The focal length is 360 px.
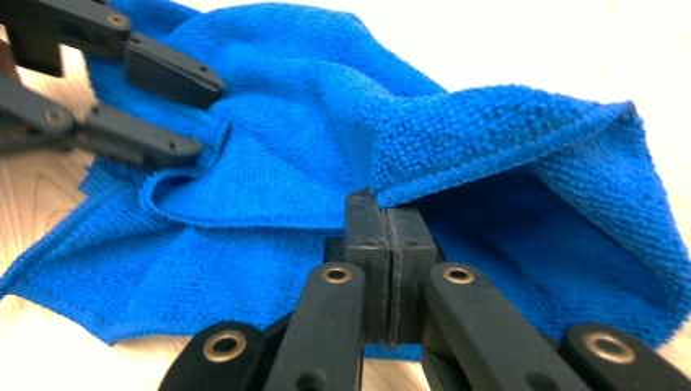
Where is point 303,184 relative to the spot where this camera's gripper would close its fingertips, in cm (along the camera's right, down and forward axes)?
(-2.3, -1.0, 0.7)

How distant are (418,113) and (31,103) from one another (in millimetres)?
127

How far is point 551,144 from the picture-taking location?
0.07 metres

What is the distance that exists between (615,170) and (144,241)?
0.450 feet

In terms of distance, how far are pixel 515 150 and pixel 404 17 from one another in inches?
6.41

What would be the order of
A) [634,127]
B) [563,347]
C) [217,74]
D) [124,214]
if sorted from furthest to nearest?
[217,74], [124,214], [634,127], [563,347]

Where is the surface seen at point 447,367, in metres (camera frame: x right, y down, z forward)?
(0.019, 0.032, 0.065)

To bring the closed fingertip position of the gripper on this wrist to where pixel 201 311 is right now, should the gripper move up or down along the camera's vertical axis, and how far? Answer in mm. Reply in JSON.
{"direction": "down", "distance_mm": 26}

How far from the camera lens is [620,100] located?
15.7cm

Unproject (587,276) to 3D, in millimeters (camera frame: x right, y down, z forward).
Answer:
(61, 20, 88)

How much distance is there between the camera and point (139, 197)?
0.12 meters

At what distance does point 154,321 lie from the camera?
98 millimetres

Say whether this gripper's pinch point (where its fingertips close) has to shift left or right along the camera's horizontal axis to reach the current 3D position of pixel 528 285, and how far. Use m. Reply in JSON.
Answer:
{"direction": "right", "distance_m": 0.040}

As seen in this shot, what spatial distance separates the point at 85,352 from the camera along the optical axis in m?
0.13

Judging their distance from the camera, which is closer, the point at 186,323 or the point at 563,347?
the point at 563,347

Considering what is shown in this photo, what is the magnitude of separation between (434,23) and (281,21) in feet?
0.29

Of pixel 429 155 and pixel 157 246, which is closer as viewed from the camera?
pixel 429 155

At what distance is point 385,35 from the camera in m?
0.20

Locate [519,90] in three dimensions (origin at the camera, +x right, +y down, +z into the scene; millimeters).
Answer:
(38, -23, 76)

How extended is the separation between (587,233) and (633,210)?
0.01 metres

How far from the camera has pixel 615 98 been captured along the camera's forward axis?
157 mm

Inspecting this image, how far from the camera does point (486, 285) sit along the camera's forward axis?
6.5 centimetres

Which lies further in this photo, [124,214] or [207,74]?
[207,74]

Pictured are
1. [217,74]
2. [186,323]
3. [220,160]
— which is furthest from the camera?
[217,74]

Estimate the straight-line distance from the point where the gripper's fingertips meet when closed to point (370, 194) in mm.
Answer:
14

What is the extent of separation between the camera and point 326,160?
12.0 centimetres

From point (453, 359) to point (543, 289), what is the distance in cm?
4.4
